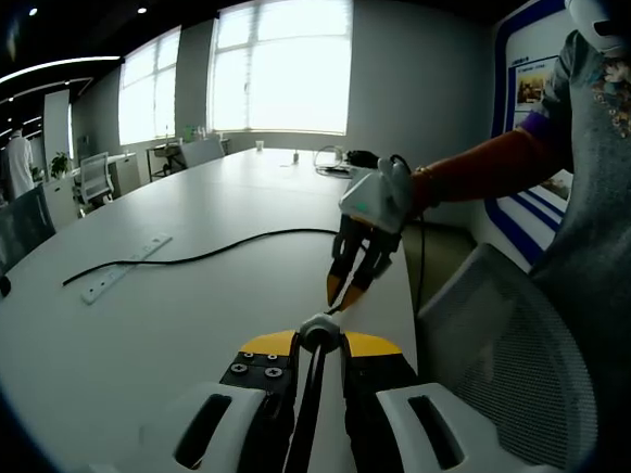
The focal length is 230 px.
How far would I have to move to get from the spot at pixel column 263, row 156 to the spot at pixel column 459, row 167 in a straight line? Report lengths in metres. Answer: A string stretched from the spot at pixel column 263, row 156 to the spot at pixel column 459, row 167 would measure 1.53 m.
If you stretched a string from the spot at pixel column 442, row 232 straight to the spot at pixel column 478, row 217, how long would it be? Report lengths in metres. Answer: From the spot at pixel column 442, row 232 to the spot at pixel column 478, row 217 it is 0.51 m.
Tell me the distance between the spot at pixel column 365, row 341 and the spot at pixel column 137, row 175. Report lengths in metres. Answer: As the crow flies, the spot at pixel column 365, row 341 to the spot at pixel column 137, row 175 is 4.07 m.
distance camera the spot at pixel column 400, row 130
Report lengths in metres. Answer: The range from the camera to the spot at pixel column 400, row 130 is 2.04 m.
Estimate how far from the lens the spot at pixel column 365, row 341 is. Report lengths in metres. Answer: Along the camera's viewing axis, the spot at pixel column 365, row 341 is 0.10 m out.
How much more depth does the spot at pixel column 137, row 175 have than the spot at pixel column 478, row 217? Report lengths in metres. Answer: In this image, the spot at pixel column 137, row 175 is behind the spot at pixel column 478, row 217 by roughly 0.74 m.
